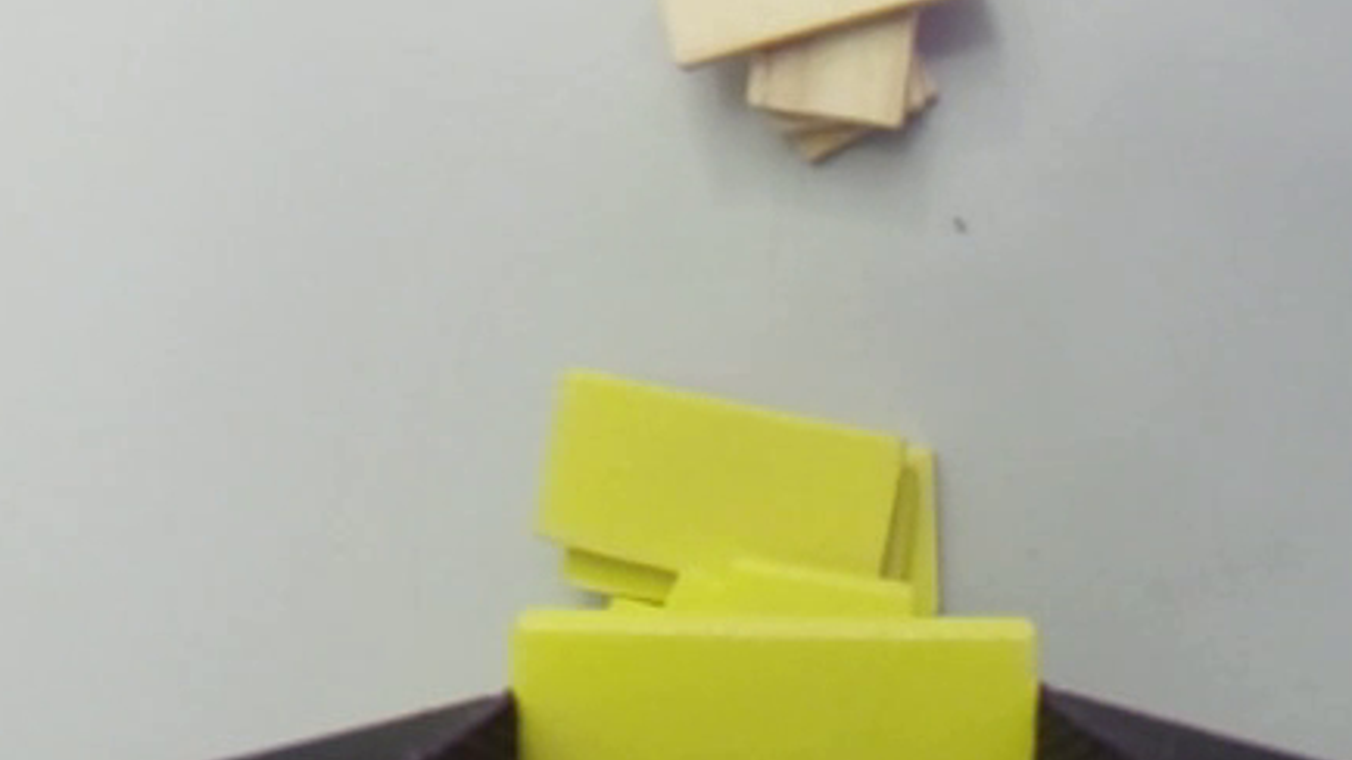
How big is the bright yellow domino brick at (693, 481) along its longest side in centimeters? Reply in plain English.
Measured along its longest side, the bright yellow domino brick at (693, 481) is about 4.1 centimetres.

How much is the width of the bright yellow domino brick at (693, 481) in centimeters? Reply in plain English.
The bright yellow domino brick at (693, 481) measures 1.9 centimetres across.

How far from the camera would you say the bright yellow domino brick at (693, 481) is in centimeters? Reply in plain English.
The z-distance from the camera to the bright yellow domino brick at (693, 481) is 16.6 centimetres.

